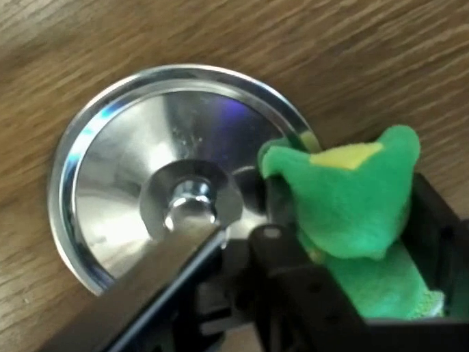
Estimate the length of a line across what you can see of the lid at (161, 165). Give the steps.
True size ≈ 9.7 cm
Edge pixels: (48, 209), (299, 113)
Size in pixels = √((299 - 48)² + (209 - 113)²) = 269 px
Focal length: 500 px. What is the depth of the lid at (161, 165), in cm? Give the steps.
Distance = focal length · true size / size in pixels = 500 · 9.7 / 269 = 18.0 cm
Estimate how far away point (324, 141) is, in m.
0.184
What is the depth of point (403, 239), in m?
0.153
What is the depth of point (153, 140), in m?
0.177
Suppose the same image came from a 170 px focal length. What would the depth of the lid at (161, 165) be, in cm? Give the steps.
Distance = focal length · true size / size in pixels = 170 · 9.7 / 269 = 6.1 cm
